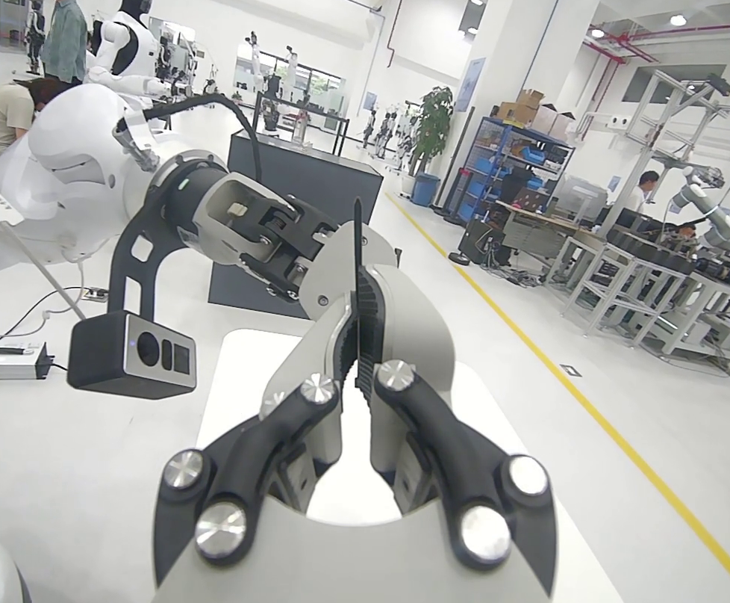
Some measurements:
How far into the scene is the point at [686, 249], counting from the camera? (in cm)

302.7 cm

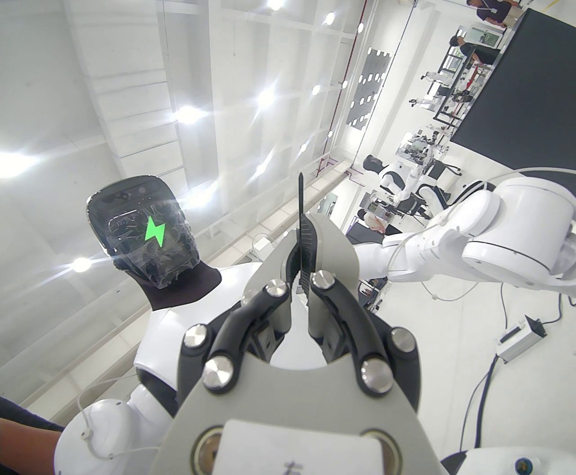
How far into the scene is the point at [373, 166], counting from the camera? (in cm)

210.6 cm

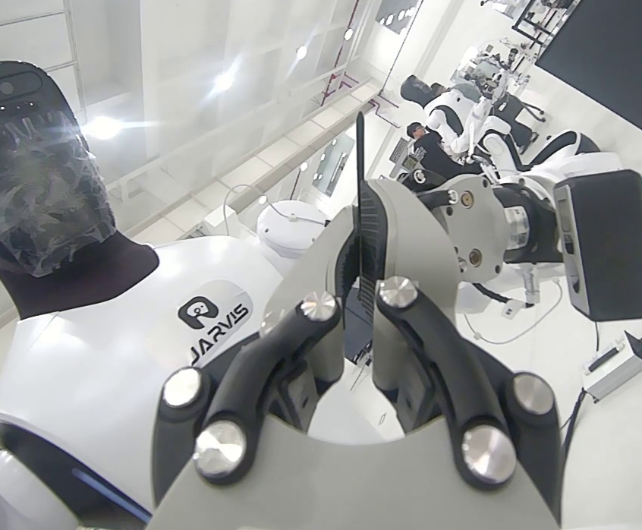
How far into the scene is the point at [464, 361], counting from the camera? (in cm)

7.7 cm

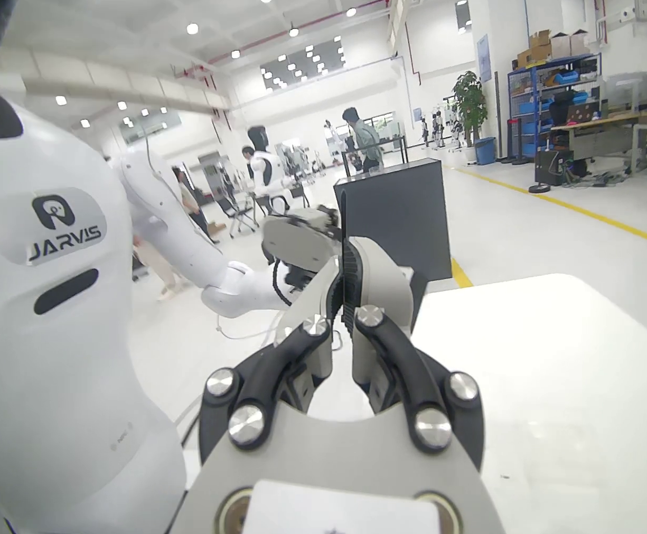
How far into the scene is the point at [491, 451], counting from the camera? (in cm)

36.8 cm

